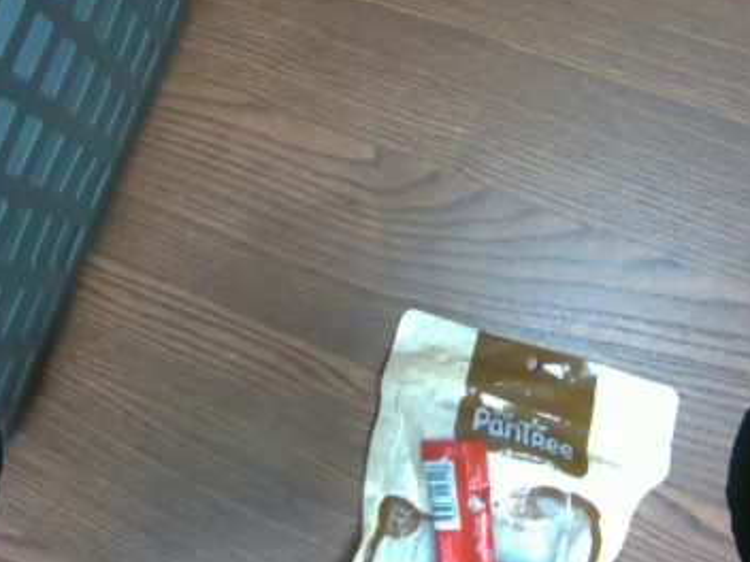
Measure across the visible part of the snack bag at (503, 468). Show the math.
Real span ≈ 14.7 cm
Edges: (370, 444), (643, 495)
Apparent span = √((643 − 370)² + (495 − 444)²) = 278 px
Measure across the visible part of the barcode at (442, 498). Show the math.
Real span ≈ 3.4 cm
Edges: (438, 460), (446, 528)
Apparent span = √((446 − 438)² + (528 − 460)²) = 68 px
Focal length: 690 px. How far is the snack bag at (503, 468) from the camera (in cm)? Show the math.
Depth = focal length × real span ÷ apparent span = 690 × 14.7 ÷ 278 = 36.5 cm
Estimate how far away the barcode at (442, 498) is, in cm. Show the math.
Depth = focal length × real span ÷ apparent span = 690 × 3.4 ÷ 68 = 34.5 cm
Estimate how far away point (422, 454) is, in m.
0.37
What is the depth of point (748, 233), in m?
0.39
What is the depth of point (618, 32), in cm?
42.2
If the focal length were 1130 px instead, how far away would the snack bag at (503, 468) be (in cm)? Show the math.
Depth = focal length × real span ÷ apparent span = 1130 × 14.7 ÷ 278 = 59.8 cm
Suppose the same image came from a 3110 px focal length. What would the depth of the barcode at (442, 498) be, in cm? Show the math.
Depth = focal length × real span ÷ apparent span = 3110 × 3.4 ÷ 68 = 155.5 cm
